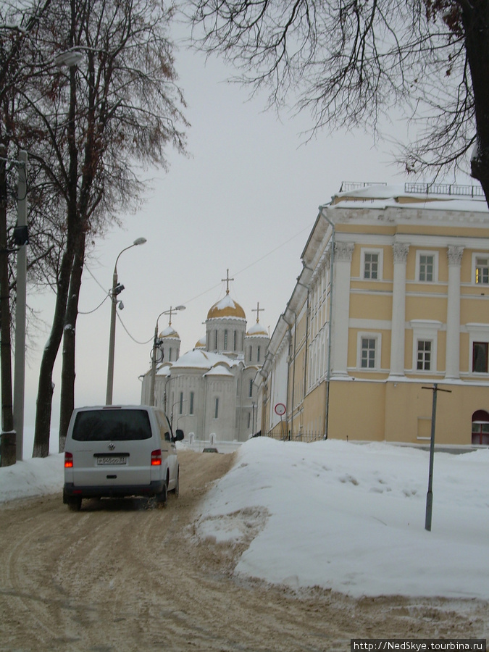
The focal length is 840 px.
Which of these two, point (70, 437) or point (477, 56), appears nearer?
point (477, 56)

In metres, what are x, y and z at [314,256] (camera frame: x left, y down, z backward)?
(-3.88, -3.86, -46.66)

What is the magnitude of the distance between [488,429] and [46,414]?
23.8 metres

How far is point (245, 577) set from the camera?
7.85 m

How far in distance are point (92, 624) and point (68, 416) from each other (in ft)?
60.6

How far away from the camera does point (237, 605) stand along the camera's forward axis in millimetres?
6652

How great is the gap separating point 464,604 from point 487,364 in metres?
34.0

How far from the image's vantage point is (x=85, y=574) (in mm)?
7832

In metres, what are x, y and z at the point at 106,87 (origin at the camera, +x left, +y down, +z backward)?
(3.59, -6.23, -21.81)

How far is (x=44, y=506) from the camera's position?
557 inches

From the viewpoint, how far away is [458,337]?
1510 inches

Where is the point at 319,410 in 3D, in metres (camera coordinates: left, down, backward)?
(-3.59, 4.03, -39.88)

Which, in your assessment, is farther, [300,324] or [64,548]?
[300,324]

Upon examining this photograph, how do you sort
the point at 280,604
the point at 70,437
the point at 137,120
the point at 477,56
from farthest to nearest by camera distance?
the point at 137,120 → the point at 70,437 → the point at 477,56 → the point at 280,604

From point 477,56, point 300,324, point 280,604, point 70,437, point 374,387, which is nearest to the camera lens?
point 280,604

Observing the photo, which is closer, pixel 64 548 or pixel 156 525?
pixel 64 548

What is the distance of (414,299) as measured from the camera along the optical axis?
38.7m

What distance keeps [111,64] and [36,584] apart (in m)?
17.1

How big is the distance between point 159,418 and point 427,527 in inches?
273

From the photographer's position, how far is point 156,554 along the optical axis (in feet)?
30.0

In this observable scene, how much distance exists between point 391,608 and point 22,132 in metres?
15.2

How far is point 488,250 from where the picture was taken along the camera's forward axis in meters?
38.9

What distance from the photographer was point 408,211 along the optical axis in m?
38.3
